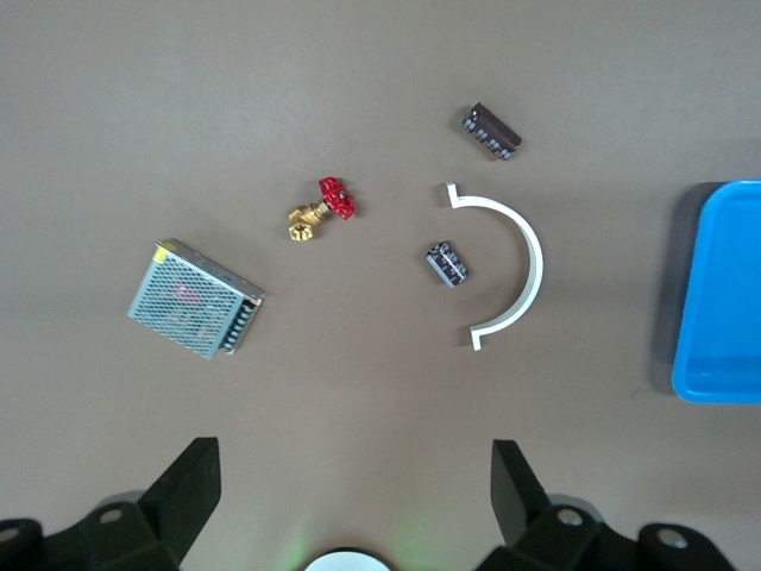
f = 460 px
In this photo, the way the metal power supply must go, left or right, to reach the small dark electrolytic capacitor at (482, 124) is right.
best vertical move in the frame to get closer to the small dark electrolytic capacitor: up
